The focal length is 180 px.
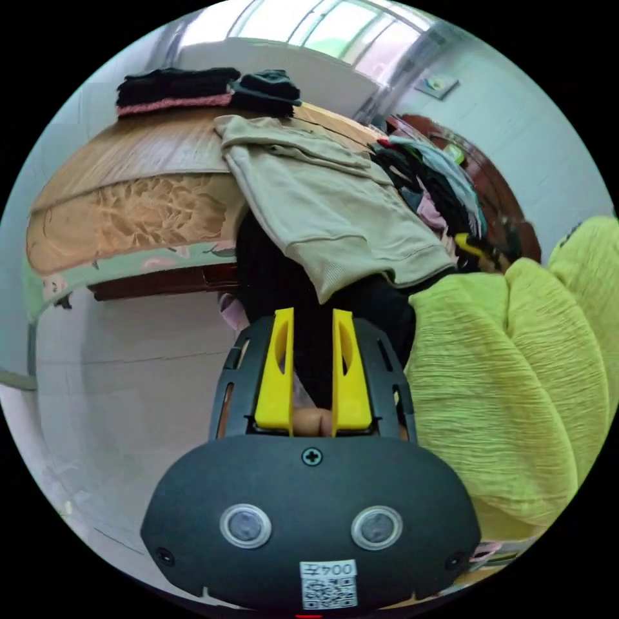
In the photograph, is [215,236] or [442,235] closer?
[215,236]

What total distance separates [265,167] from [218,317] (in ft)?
2.234

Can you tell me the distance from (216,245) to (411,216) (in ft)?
2.247

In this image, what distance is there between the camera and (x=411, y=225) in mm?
546

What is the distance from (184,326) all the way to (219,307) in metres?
0.196

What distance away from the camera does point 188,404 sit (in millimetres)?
635

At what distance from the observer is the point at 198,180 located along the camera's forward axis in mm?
303

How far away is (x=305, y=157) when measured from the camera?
44.8cm

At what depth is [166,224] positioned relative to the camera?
32.3cm

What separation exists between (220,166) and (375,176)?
0.620m

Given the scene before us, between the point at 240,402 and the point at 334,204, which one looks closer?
the point at 240,402

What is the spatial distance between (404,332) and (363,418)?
0.187 meters

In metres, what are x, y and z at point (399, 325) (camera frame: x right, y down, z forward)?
(0.117, 0.012, 0.225)

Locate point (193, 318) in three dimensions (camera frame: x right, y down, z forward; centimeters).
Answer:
(-56.1, 1.3, 76.2)

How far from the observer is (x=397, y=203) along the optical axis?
1.925ft

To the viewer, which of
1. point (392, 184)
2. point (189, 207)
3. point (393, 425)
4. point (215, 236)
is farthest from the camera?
point (392, 184)

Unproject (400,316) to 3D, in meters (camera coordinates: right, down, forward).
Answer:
(0.120, 0.001, 0.229)

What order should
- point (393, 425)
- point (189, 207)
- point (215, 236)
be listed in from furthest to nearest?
point (215, 236)
point (189, 207)
point (393, 425)

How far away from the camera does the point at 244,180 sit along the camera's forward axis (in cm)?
29.0

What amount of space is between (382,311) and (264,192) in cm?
28.5

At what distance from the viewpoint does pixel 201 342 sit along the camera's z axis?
750 mm

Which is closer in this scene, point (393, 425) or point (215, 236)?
point (393, 425)

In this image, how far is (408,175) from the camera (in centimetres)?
85.9
